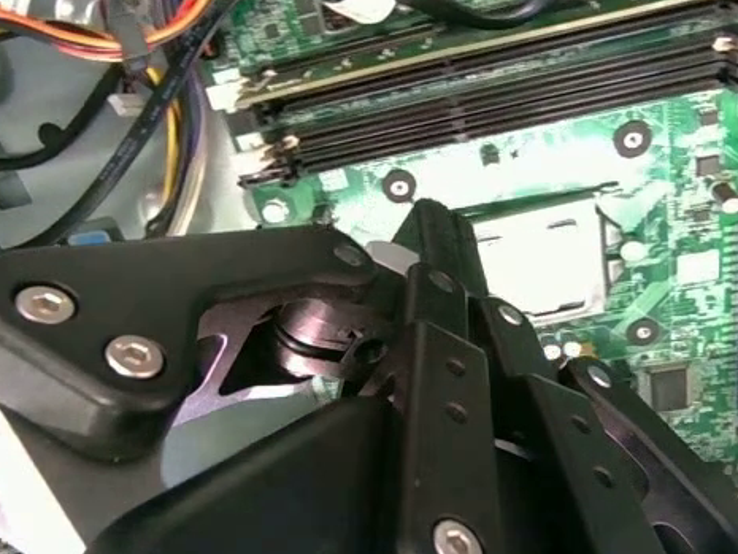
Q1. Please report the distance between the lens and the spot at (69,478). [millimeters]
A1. 68 millimeters

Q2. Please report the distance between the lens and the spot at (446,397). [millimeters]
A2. 85 millimeters

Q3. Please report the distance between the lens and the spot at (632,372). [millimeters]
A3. 239 millimeters

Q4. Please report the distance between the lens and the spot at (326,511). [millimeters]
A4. 68 millimeters

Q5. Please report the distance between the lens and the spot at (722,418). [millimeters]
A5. 248 millimeters

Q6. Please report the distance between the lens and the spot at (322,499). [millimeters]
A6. 70 millimeters

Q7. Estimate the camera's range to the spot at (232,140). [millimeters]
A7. 206 millimeters

